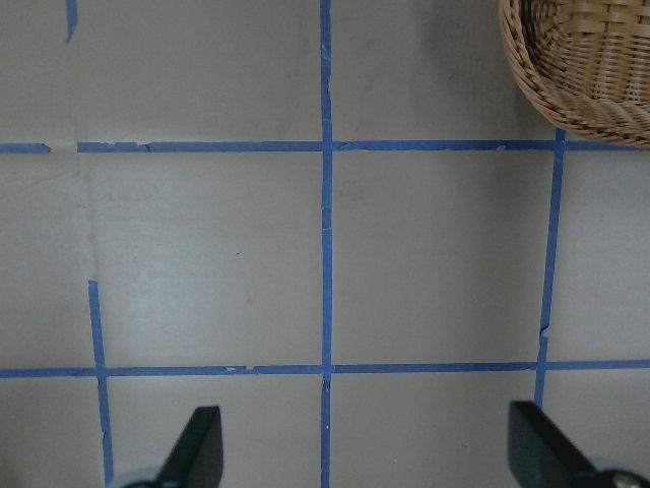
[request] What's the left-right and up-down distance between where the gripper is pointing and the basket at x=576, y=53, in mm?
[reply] right: 225; up: 207
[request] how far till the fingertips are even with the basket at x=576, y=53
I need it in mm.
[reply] 315
